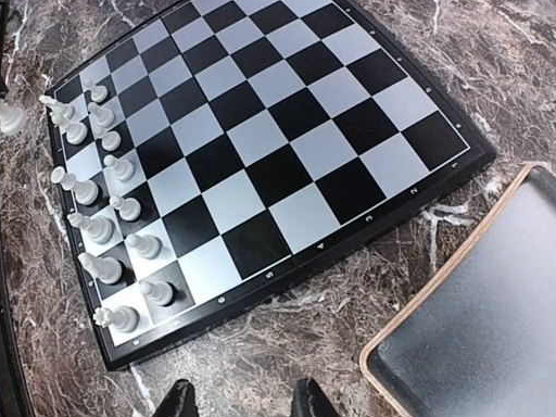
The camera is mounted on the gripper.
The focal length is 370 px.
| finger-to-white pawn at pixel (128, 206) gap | 7 in |
